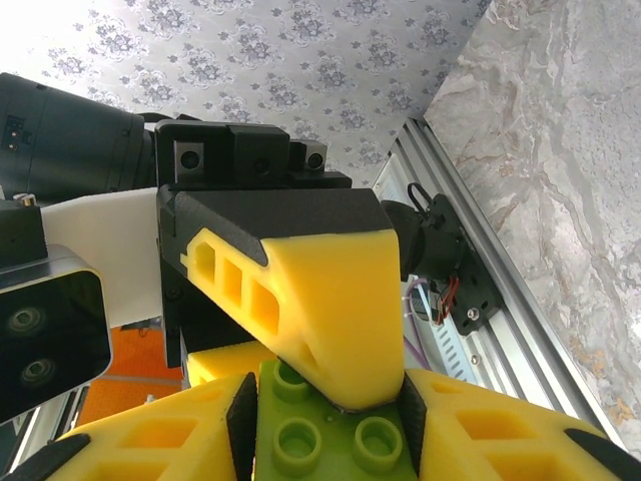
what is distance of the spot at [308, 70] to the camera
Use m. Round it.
0.63 metres.
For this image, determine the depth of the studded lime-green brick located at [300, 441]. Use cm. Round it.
8 centimetres.
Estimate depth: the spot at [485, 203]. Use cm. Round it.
47 centimetres.
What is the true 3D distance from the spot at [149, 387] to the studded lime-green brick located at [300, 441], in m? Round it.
3.99 metres.
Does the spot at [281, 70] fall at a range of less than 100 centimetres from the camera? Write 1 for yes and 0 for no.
1
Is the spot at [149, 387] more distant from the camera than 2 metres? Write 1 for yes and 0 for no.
1
